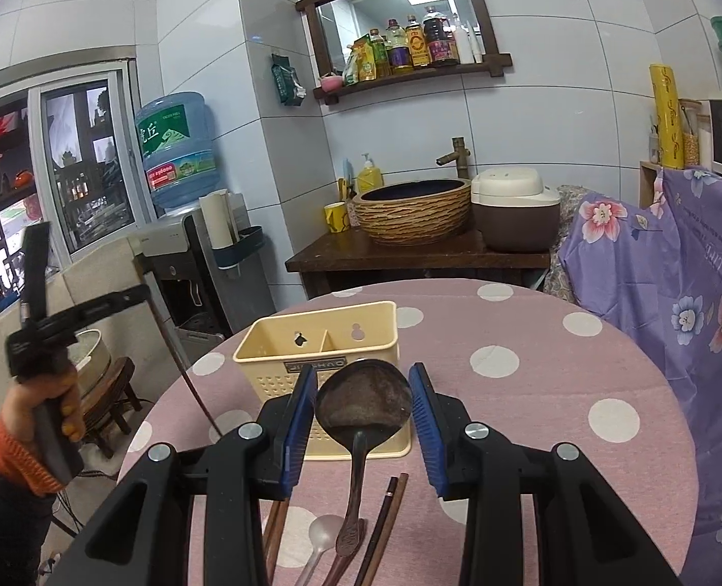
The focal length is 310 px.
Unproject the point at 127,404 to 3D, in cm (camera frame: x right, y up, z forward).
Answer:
(-56.9, -27.2, 56.9)

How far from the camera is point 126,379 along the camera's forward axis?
53.3 centimetres

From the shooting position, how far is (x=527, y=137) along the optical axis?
915 millimetres

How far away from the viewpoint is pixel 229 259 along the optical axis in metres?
0.880

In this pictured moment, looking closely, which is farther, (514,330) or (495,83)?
(495,83)

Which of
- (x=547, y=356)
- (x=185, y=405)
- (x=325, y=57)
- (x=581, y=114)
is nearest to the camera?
(x=547, y=356)

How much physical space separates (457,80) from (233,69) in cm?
78.8

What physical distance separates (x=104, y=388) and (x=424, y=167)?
1.228 metres

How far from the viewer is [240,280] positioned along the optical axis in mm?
1028

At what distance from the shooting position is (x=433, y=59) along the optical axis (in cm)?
81.3

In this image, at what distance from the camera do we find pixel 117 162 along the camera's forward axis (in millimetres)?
862

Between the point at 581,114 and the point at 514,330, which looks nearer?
the point at 514,330

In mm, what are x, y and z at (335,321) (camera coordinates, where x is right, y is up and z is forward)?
(-25, -27, 302)

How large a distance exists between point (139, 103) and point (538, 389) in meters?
1.500

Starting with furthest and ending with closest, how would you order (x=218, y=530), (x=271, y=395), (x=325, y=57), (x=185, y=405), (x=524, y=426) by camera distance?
(x=325, y=57) > (x=185, y=405) > (x=524, y=426) > (x=271, y=395) > (x=218, y=530)

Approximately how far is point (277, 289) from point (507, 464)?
45.64 inches

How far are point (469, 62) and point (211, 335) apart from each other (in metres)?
1.295

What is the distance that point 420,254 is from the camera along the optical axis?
0.810 metres

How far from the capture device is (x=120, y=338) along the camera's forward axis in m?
0.869

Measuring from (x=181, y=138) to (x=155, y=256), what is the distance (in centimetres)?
41.4

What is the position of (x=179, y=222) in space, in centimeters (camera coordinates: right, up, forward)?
(-53.1, 20.7, 78.9)

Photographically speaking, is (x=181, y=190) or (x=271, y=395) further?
(x=181, y=190)

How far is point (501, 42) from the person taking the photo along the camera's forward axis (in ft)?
2.505
